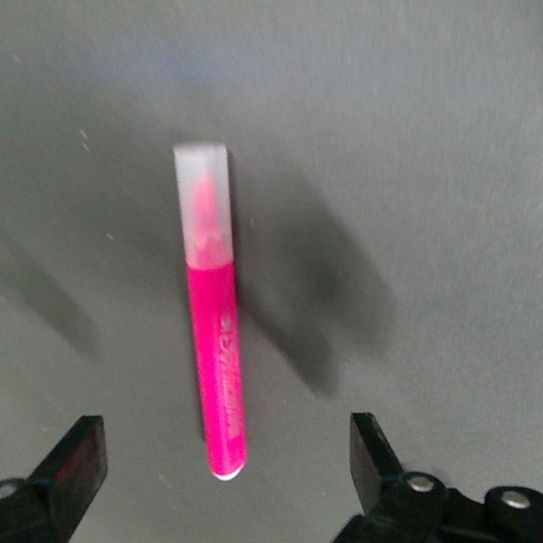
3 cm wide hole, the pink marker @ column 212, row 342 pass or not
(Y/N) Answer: Y
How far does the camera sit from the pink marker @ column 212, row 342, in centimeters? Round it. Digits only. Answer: 16
